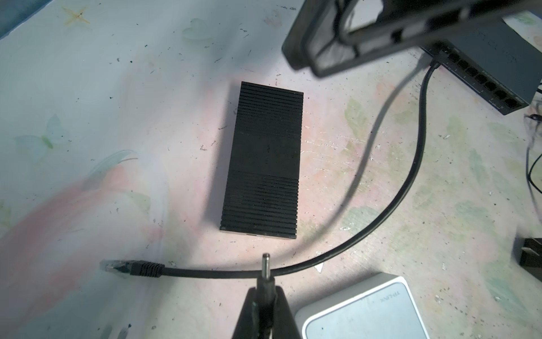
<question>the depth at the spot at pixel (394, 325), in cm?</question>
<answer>16.1</answer>
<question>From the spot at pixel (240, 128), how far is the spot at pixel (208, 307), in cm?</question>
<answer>15.4</answer>
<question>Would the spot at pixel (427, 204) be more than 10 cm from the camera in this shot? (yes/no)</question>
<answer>Yes</answer>
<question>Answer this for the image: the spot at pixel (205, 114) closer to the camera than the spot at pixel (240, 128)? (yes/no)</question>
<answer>No</answer>
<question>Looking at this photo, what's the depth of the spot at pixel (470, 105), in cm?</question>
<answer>26.0</answer>
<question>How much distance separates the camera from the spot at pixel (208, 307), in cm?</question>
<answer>16.8</answer>
